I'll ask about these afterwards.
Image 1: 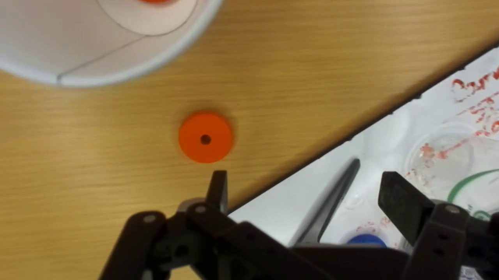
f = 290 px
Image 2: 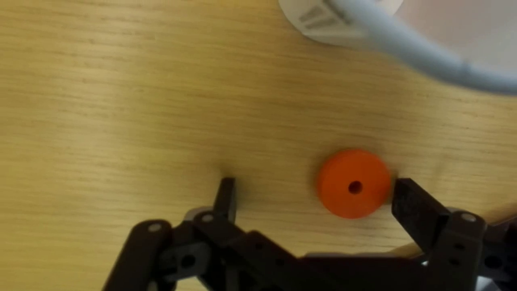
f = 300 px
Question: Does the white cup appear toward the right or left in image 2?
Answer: right

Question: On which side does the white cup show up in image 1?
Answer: left

